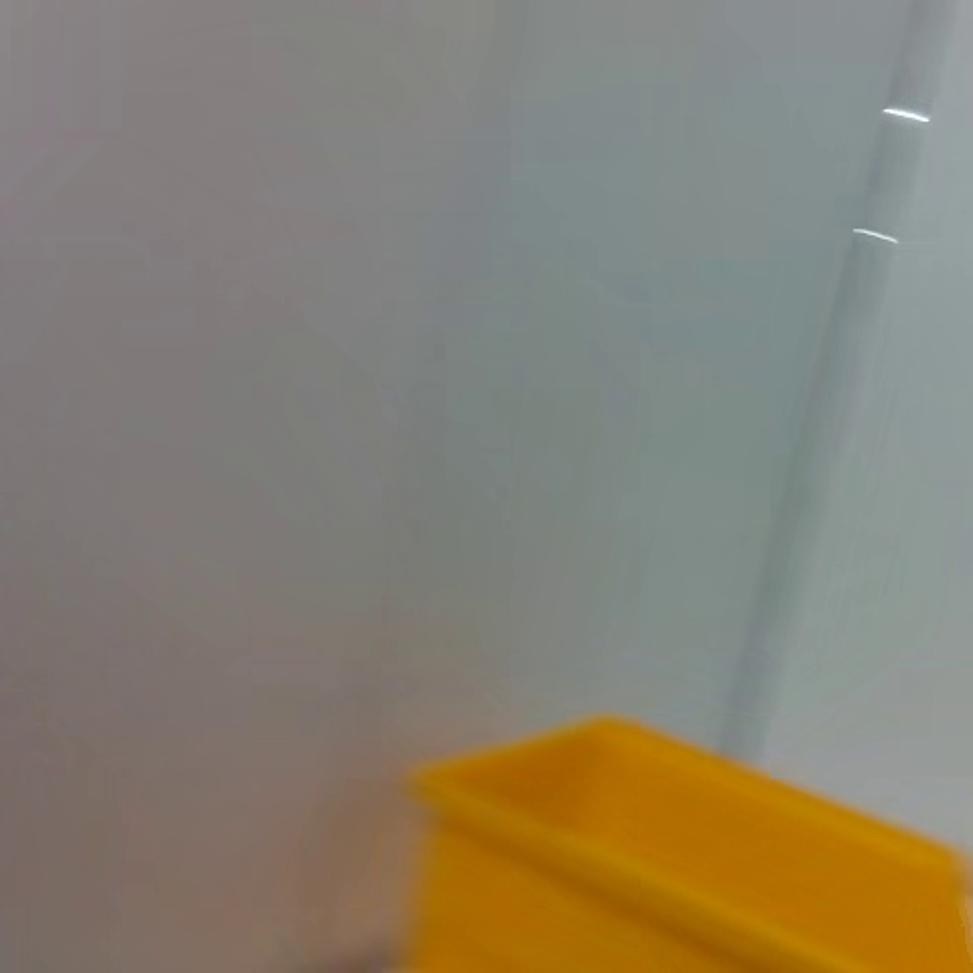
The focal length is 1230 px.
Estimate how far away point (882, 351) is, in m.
0.819
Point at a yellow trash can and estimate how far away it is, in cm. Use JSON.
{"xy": [682, 854], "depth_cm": 56.9}
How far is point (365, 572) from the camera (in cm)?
47.9
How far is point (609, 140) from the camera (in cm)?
53.9
